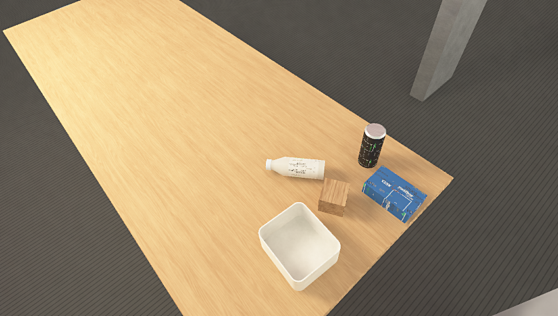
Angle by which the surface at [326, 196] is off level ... 0°
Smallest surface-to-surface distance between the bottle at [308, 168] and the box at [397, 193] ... 10.4 centimetres
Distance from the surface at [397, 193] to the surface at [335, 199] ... 15.8 centimetres
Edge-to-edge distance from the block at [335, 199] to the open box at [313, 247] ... 3.9 centimetres
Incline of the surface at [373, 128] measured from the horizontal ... 1°
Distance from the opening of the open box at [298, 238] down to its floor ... 6.7 centimetres
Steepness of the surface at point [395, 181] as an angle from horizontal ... 0°
